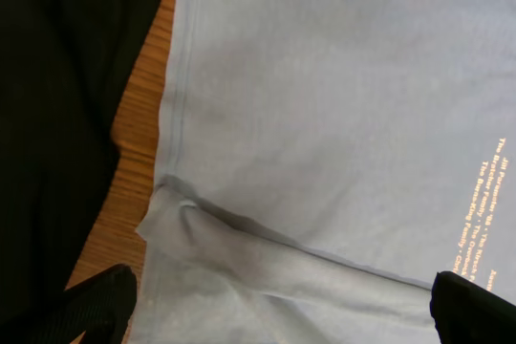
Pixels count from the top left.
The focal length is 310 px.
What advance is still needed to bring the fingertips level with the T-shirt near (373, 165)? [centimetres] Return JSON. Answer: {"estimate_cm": 14.9}
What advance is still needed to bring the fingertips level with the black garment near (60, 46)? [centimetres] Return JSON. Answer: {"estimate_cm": 13.8}
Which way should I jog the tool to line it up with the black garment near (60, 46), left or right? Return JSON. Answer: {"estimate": "left"}
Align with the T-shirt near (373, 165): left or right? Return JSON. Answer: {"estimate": "right"}
